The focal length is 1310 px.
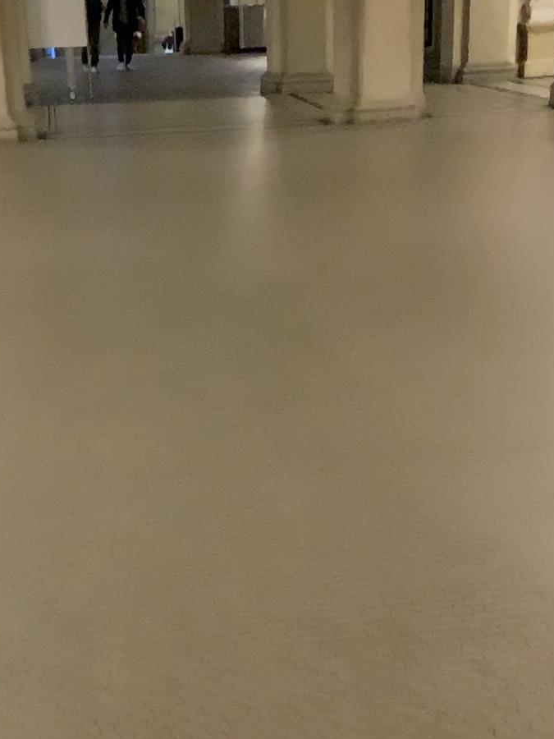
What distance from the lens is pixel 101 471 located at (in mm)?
4216

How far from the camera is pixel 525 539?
3.65 meters

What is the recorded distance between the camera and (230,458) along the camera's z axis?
431 cm

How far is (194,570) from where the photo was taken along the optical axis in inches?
138

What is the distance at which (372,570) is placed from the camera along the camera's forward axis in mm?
3487

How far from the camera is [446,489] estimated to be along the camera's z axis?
4.01 m

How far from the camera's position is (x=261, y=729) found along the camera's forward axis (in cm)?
273

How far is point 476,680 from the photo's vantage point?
9.56ft
